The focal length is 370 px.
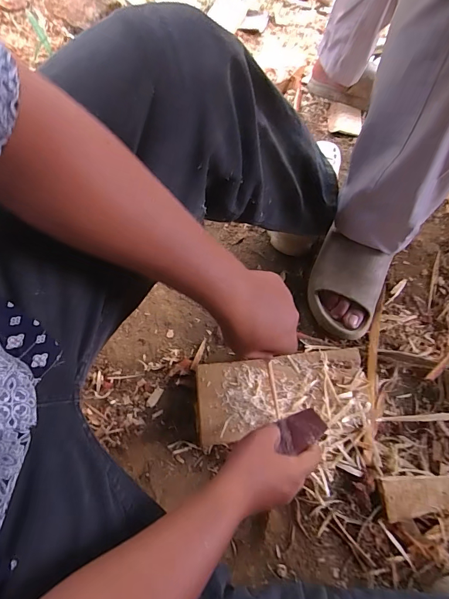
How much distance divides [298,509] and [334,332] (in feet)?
0.954

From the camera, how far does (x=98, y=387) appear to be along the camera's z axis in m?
0.599

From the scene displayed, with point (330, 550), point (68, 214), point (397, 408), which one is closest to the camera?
point (68, 214)

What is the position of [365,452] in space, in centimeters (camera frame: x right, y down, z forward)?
(23.3, 25.4, 60.8)

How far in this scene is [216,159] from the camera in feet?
1.229

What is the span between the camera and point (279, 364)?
23.33 inches

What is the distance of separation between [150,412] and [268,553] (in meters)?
0.277

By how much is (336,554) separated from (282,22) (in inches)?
68.91

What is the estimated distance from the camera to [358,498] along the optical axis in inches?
23.17

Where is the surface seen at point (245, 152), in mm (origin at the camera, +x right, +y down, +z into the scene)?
(23, -160, 400)

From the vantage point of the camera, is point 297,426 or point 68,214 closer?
point 68,214

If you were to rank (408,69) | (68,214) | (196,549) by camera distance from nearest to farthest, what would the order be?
1. (68,214)
2. (196,549)
3. (408,69)

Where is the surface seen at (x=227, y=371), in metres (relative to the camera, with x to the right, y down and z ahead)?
(0.004, 0.113, 0.575)

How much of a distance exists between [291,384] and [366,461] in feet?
0.613

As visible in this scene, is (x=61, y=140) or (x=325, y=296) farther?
(x=325, y=296)

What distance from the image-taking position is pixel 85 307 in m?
0.334

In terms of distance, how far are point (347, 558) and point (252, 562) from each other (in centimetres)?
15.0

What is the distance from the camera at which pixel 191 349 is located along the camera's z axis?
0.636 m

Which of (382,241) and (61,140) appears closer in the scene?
(61,140)

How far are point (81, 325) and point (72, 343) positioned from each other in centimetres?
1.8

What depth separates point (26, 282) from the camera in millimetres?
293

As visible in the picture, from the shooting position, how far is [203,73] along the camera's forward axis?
1.012 feet

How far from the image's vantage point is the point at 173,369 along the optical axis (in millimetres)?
611
